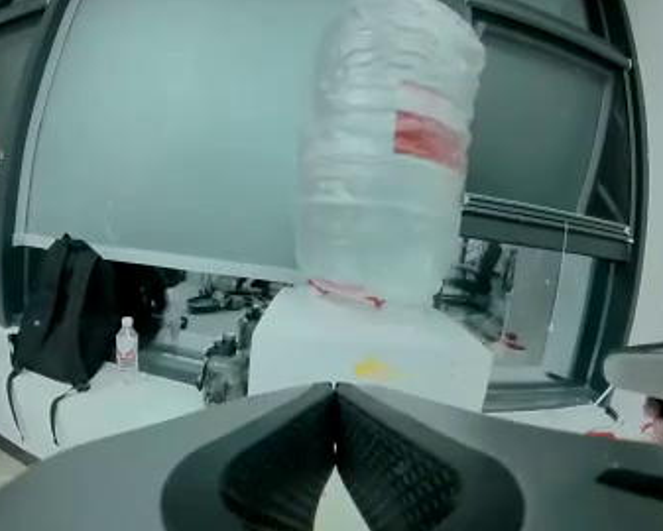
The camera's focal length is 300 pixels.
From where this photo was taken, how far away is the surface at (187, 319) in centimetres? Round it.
112
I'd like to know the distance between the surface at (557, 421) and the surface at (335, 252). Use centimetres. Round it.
116
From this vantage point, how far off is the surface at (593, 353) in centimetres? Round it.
107
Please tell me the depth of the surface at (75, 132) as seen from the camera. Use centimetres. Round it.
89
